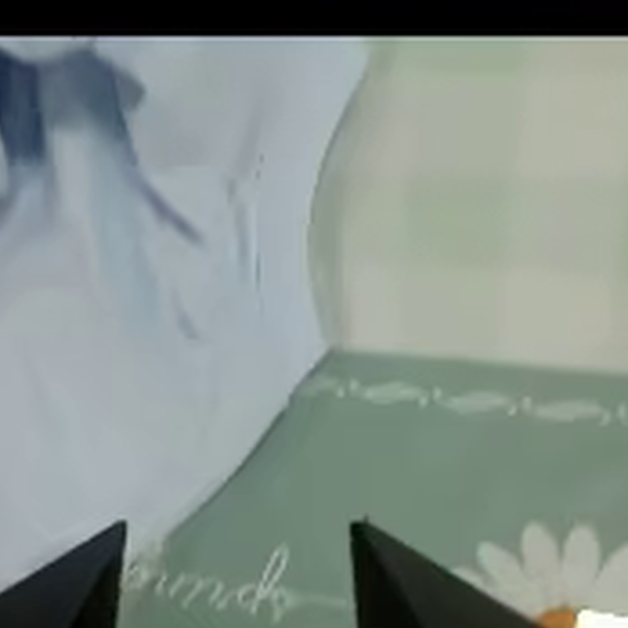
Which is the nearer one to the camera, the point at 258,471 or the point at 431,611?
the point at 431,611

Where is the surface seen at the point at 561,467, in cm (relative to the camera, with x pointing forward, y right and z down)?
(35.7, 10.4, 6.5)

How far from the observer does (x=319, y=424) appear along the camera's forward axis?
0.380 meters

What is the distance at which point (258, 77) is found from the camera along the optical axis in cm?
34.6

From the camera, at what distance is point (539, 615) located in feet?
1.235

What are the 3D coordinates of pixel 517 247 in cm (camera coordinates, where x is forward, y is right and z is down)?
(34.0, 8.0, -2.6)

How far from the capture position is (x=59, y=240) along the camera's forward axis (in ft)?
1.267

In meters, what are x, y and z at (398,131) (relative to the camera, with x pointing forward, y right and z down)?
(0.340, 0.033, -0.072)

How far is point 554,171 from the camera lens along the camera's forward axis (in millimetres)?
330

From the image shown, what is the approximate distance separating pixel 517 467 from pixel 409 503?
0.051 meters

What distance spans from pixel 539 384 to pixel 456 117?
0.113 metres

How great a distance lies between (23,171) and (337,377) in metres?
0.174

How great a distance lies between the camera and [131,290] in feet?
1.262

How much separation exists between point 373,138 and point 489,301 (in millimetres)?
81

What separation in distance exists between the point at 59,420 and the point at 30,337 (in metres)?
0.046

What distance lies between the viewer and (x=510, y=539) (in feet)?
1.217

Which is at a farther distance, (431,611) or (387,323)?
(387,323)

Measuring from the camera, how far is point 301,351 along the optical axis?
1.224ft

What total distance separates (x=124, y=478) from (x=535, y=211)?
0.234 metres

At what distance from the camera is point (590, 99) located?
32.2 centimetres
